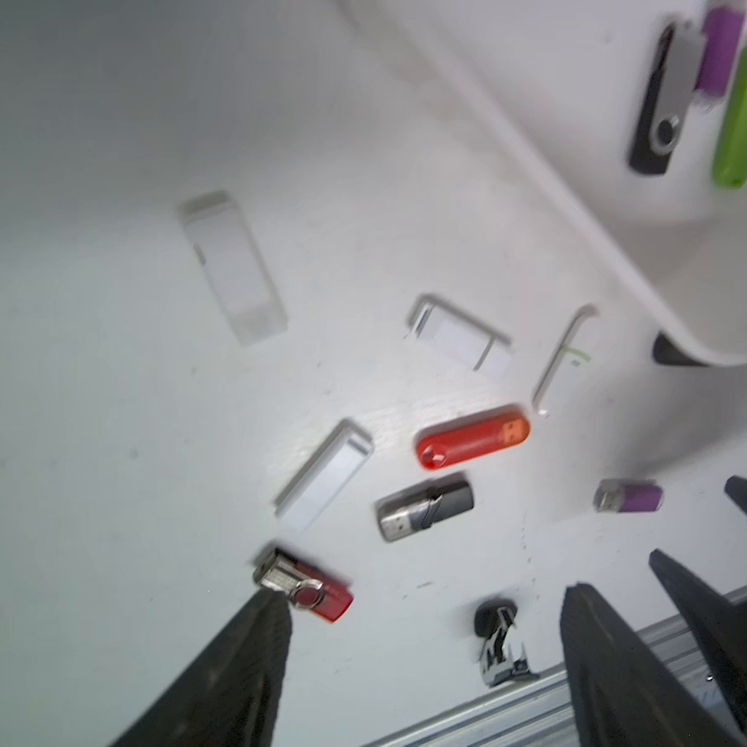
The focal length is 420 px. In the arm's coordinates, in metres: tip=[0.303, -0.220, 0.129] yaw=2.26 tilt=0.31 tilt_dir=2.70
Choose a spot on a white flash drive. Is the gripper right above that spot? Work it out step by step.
White flash drive: pixel (575, 353)
Going straight down, the gripper lands at: (363, 395)
Gap right in the picture ≈ 0.114 m
Gap up in the picture ≈ 0.011 m
Picture right, in the arm's axes = (cos(yaw), sin(yaw)) = (cos(2.26), sin(2.26)) = (-0.636, 0.772)
Picture up, in the arm's axes = (-sin(yaw), cos(yaw)) = (-0.772, -0.636)
Move = gap right × picture right + gap up × picture up = 0.114 × (-0.636, 0.772) + 0.011 × (-0.772, -0.636) = (-0.081, 0.081) m
New position = tip + move = (0.303, -0.220) + (-0.081, 0.081) = (0.222, -0.139) m
Length of the move = √((-0.081)² + 0.081²) = 0.115 m
Lined up (within 0.02 m)? 0.115 ≥ 0.02, so no
